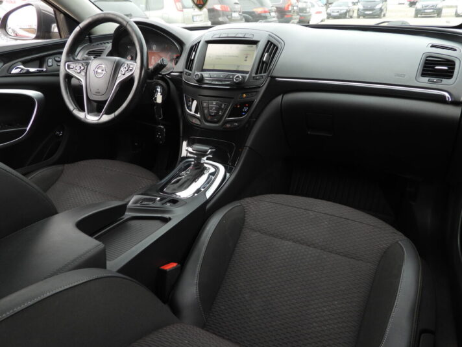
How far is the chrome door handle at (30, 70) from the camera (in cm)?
120.9
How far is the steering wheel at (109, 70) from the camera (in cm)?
111.1
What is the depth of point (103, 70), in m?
1.06
